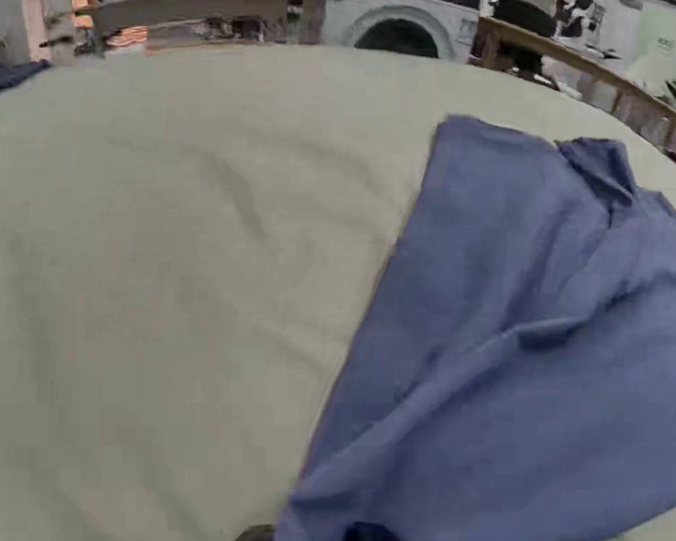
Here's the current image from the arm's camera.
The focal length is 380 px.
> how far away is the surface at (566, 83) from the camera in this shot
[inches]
152.5 in.
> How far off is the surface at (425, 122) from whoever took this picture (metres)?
0.404 m.
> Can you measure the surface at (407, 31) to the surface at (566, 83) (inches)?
151.1 in.
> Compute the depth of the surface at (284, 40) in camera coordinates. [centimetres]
148.7 cm.
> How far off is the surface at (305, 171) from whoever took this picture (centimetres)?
26.1 cm.
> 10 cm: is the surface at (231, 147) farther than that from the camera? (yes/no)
Yes.
